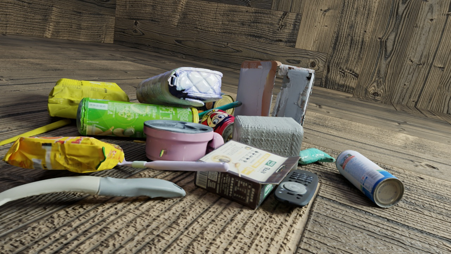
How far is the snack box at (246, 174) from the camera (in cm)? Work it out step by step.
Edge pixels: (199, 160), (282, 180)
Actual span ~ 13.0 cm
Span in the image = sqrt((282 - 199)**2 + (180 - 160)**2) = 85 px
Focal length ~ 320 px
Distance = focal length * actual span / span in the image = 320 * 13.0 / 85 = 48.9 cm
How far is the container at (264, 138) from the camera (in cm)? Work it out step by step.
Edge pixels: (233, 129), (302, 139)
Actual span ~ 13.2 cm
Span in the image = sqrt((302 - 233)**2 + (139 - 129)**2) = 70 px
Distance = focal length * actual span / span in the image = 320 * 13.2 / 70 = 60.3 cm
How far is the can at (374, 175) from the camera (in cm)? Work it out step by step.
Edge pixels: (340, 153), (399, 201)
Actual span ~ 13.4 cm
Span in the image = sqrt((399 - 340)**2 + (201 - 153)**2) = 76 px
Distance = focal length * actual span / span in the image = 320 * 13.4 / 76 = 56.4 cm
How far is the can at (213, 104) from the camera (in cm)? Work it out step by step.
Edge pixels: (196, 107), (234, 110)
Actual span ~ 10.7 cm
Span in the image = sqrt((234 - 196)**2 + (110 - 107)**2) = 38 px
Distance = focal length * actual span / span in the image = 320 * 10.7 / 38 = 90.1 cm
